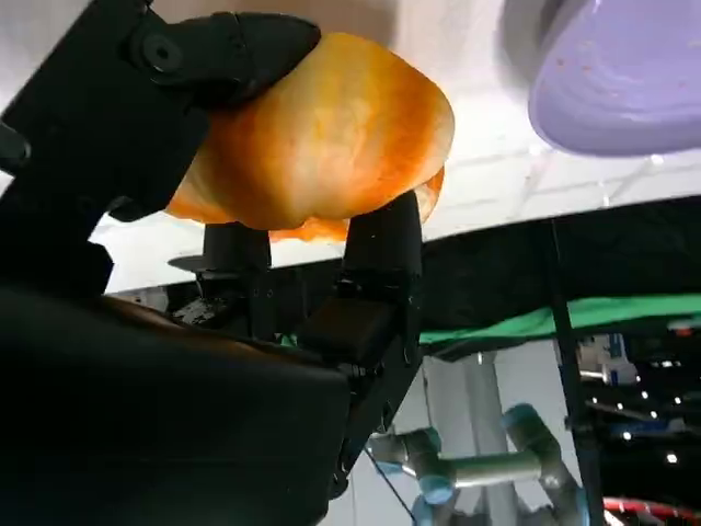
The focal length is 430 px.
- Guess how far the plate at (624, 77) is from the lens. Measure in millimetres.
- around 185 millimetres
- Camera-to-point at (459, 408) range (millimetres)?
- around 1559 millimetres
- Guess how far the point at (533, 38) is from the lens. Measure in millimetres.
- around 166 millimetres
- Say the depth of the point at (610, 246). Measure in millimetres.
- around 678 millimetres
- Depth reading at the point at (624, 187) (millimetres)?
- around 354 millimetres
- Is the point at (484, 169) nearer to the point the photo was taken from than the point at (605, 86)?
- no
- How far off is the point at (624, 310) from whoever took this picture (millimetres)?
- around 706 millimetres
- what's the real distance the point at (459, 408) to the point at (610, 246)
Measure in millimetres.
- around 1038 millimetres
